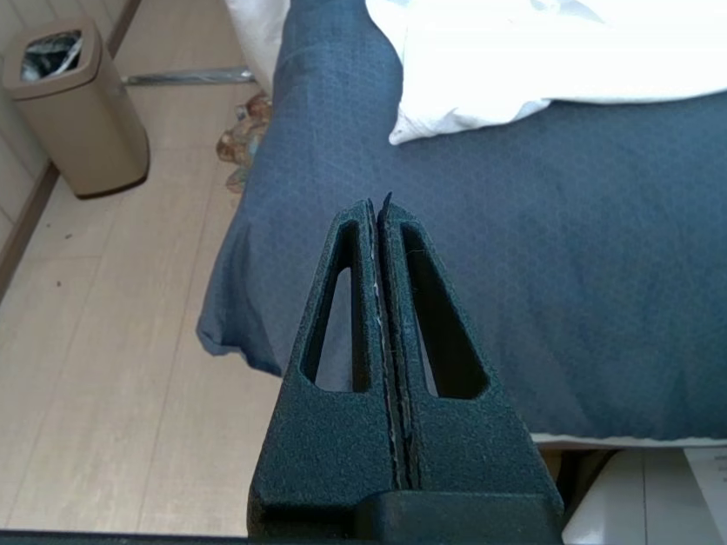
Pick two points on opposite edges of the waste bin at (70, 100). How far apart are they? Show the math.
Physical size: about 40.9 cm
Endpoints: (38, 28), (112, 193)
Size in pixels = sqrt((112 - 38)^2 + (193 - 28)^2) = 181 px
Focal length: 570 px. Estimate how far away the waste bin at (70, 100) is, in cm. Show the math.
Distance from the camera = focal length * physical size / size in pixels = 570 * 40.9 / 181 = 128.8 cm
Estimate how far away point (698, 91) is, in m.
0.35
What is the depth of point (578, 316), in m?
0.38
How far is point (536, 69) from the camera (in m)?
0.37
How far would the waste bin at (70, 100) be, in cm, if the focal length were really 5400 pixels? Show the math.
Distance from the camera = focal length * physical size / size in pixels = 5400 * 40.9 / 181 = 1220.2 cm
